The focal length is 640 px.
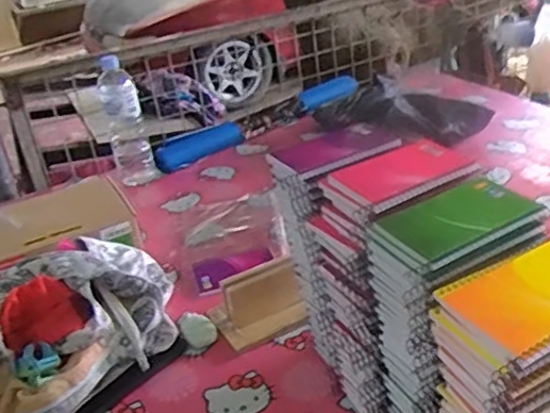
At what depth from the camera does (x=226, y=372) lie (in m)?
0.834

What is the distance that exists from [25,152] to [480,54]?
119.0 centimetres

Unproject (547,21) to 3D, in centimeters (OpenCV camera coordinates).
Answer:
(82.3, -55.8, 190.4)

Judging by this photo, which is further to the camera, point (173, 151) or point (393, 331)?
point (173, 151)

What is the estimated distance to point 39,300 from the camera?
0.817 meters

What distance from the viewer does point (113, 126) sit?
134.7 cm

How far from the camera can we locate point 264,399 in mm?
790

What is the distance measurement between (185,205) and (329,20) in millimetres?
695

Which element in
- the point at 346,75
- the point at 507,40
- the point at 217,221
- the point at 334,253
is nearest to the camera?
the point at 334,253

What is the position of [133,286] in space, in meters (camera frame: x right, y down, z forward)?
(-0.187, 0.106, 0.860)

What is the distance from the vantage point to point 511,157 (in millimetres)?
1279

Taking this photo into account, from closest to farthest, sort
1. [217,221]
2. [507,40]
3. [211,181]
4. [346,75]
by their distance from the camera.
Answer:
[217,221]
[211,181]
[346,75]
[507,40]

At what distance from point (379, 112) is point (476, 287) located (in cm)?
97.9

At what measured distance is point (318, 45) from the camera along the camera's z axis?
169.4 cm

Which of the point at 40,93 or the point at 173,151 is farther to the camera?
the point at 40,93

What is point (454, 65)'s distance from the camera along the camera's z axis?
177.1cm

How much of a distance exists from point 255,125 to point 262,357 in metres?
0.794

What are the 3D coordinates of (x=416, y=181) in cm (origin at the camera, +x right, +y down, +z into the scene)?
(13.9, -2.5, 62.5)

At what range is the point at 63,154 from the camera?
164.4 cm

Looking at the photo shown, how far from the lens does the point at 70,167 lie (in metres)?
1.797

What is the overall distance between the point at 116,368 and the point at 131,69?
2.928 feet

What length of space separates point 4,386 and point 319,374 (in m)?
0.383

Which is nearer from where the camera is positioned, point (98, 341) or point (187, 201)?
point (98, 341)
